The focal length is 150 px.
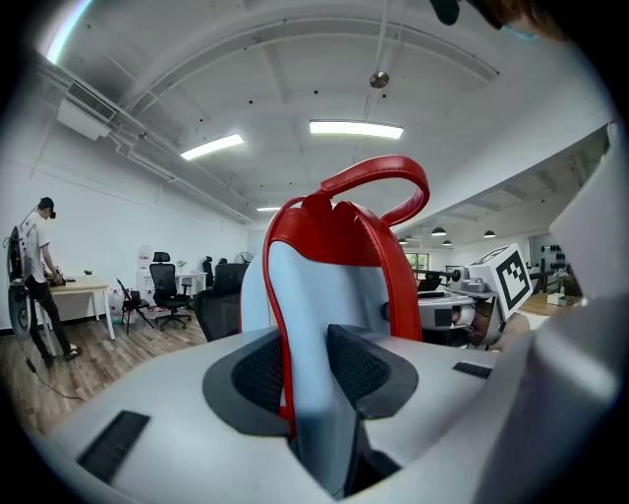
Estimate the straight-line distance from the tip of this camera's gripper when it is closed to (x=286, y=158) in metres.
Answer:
4.324

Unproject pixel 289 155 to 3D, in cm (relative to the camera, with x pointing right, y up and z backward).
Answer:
(-60.8, 247.8, -336.2)

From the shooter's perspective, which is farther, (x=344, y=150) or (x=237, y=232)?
(x=237, y=232)

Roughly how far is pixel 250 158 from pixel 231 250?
3.447 metres

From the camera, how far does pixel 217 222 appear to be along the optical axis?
4.522 m

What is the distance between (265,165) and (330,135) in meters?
2.046

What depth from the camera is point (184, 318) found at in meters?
2.209

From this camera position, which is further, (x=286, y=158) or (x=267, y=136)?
(x=286, y=158)

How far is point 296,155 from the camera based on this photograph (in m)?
3.379

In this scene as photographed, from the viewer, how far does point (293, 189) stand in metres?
5.311

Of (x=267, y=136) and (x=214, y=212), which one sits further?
(x=214, y=212)

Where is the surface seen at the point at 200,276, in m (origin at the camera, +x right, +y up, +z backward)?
(-3.070, -0.645, -3.431)

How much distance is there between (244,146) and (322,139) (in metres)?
1.837

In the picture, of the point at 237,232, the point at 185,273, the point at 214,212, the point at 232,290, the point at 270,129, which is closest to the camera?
the point at 232,290

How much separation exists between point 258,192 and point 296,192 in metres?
1.447

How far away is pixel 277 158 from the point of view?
11.475 feet

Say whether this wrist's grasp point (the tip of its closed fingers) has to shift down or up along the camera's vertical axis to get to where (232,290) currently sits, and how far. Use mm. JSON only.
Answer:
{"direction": "down", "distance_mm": 181}

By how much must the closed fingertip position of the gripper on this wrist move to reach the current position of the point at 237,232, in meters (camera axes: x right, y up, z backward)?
(-3.135, 0.858, -5.587)

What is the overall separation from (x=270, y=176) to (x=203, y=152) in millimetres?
2740

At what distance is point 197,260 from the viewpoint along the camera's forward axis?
11.993 feet

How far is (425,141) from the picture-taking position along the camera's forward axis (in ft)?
7.717

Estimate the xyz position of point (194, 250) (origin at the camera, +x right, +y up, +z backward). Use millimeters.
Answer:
(-3376, 51, -3548)

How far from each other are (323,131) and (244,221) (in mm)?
5503

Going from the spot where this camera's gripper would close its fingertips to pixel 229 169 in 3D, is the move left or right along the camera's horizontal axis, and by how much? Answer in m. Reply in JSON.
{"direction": "left", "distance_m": 2.514}

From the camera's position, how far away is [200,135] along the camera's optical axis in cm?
221.5

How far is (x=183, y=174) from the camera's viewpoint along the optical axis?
8.659ft

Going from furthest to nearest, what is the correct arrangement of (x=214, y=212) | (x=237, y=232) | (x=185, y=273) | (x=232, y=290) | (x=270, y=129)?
(x=237, y=232)
(x=214, y=212)
(x=185, y=273)
(x=270, y=129)
(x=232, y=290)
